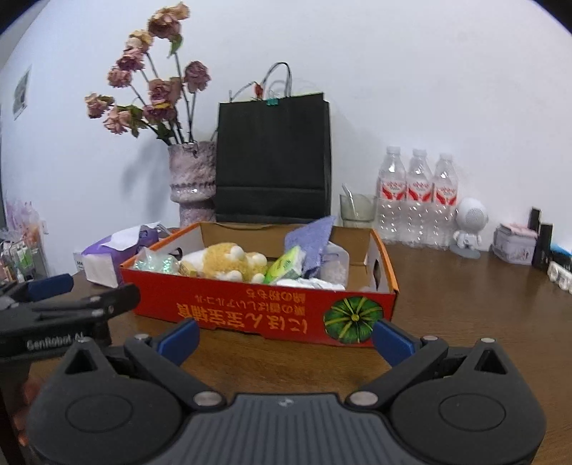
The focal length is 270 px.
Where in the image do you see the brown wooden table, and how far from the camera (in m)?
[465, 304], 0.325 m

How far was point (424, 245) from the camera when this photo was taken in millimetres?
563

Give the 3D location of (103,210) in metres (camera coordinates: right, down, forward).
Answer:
(-0.731, -0.191, 0.867)

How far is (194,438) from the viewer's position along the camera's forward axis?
1.61 inches

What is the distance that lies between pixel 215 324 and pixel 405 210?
0.461 meters

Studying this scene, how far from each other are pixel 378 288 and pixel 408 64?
0.540 meters

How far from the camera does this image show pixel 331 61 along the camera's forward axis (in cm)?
50.2

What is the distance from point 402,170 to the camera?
0.520 m

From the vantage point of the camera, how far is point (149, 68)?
1.996ft

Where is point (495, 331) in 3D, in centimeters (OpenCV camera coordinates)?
(27.2, 9.6, 25.8)

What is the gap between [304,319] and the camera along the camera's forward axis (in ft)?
0.851

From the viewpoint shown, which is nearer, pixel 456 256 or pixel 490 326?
pixel 490 326

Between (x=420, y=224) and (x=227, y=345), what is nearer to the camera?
(x=227, y=345)

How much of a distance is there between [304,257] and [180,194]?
15.75 inches

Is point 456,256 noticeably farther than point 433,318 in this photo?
Yes

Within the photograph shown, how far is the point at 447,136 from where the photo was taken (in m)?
0.492

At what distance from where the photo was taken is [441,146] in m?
0.506

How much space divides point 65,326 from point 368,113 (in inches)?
25.38
